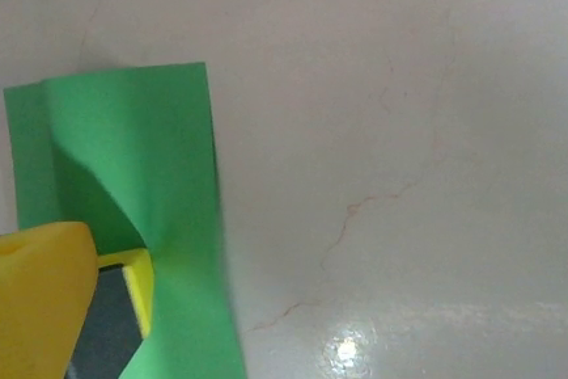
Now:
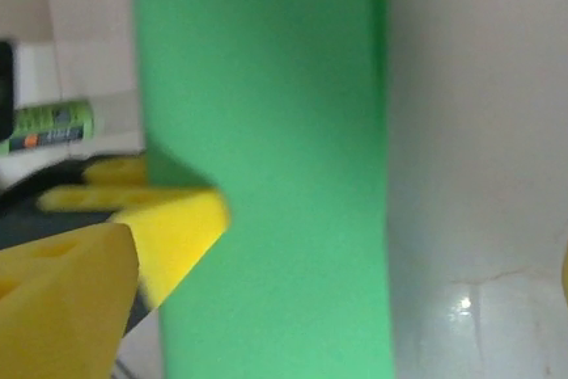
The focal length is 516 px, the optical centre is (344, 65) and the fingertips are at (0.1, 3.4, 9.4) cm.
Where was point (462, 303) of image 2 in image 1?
[264, 346]
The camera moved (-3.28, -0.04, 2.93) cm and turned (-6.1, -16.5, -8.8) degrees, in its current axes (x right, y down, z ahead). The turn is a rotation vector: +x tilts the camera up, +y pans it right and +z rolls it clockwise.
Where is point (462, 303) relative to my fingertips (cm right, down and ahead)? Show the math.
Same point in image 1: (264, 346)
Lens distortion: small
Corrected for the turn = (264, 346) rotated by (6.1, 16.5, 8.8) degrees = (378, 272)
Disparity in x = 378 - 462 = -84 px
Pixels from centre = 378 - 344 = 34 px
Depth = (focal length * move right - pixels from centre * move ahead) / disparity = (516 * (-3.28) - 34 * 2.93) / (-84) = (-1692.48 - 99.62) / (-84) = -1792.1 / (-84) = 21.3 cm
Right of the camera = (x - centre x) * depth / focal length = (462 - 344) * 21.3 / 516 = 4.9 cm
Down from the camera = (y - centre y) * depth / focal length = (303 - 65) * 21.3 / 516 = 9.8 cm
Offset = (right, down, depth) - fingertips = (4.9, 9.8, 21.3) - (0.1, 3.4, 9.4) = (4.8, 6.4, 11.9) cm
Between the fingers? no
